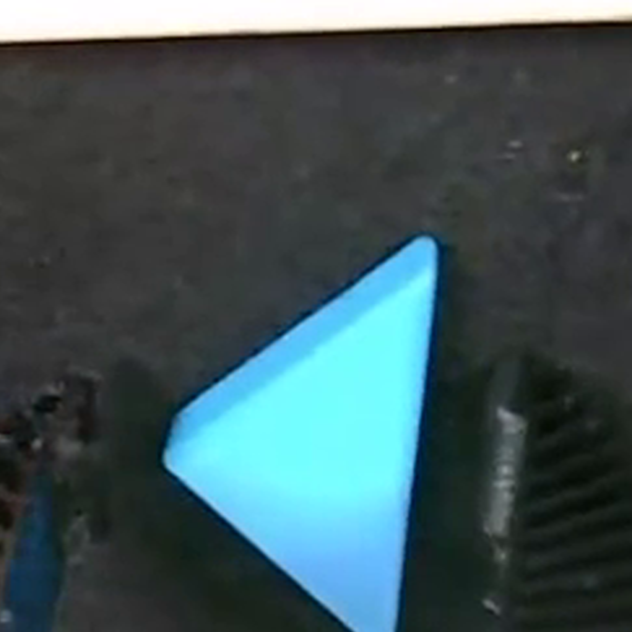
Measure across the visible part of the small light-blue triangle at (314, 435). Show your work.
True size: about 2.4 cm
Edges: (176, 419), (416, 448)
Size in the image = sqrt((416 - 176)^2 + (448 - 419)^2) = 242 px
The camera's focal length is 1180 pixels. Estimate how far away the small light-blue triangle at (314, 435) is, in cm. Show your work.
Depth = focal length * true size / size in the image = 1180 * 2.4 / 242 = 11.7 cm
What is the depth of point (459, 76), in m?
0.10
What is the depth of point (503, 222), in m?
0.11
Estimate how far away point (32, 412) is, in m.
0.12
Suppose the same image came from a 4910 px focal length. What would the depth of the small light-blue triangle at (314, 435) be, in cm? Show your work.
Depth = focal length * true size / size in the image = 4910 * 2.4 / 242 = 48.7 cm
